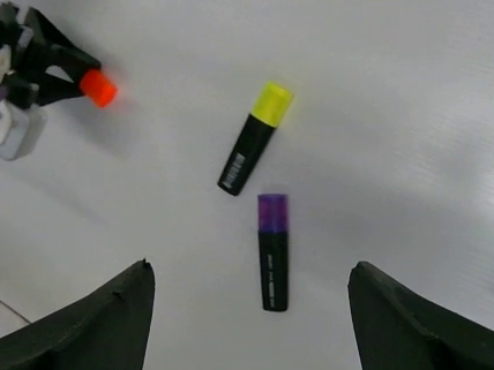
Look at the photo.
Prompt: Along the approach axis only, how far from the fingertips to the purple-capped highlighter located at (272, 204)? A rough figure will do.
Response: 18 centimeters

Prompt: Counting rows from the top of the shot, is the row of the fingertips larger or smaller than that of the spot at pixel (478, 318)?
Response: smaller

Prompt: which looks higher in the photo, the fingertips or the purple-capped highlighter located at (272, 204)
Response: the purple-capped highlighter located at (272, 204)

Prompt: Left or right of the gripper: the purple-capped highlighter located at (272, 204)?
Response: right

